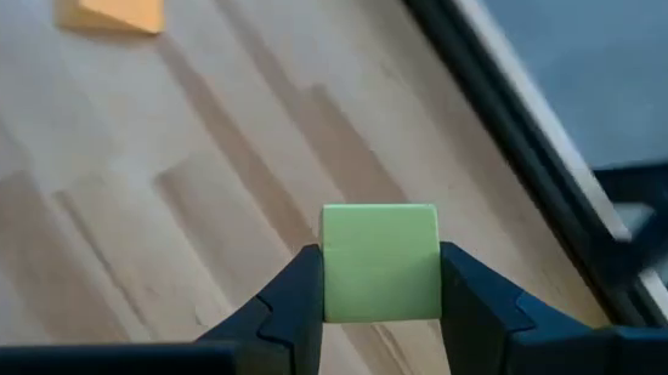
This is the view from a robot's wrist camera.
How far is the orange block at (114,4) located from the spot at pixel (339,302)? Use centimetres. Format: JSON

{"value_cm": 20.8}

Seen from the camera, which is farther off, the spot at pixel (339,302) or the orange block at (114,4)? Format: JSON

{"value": "orange block at (114,4)"}

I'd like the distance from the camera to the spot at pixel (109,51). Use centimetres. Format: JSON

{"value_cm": 22.9}

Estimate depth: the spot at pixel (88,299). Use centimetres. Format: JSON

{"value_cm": 22.0}

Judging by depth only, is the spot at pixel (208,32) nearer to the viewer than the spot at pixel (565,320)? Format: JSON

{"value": false}

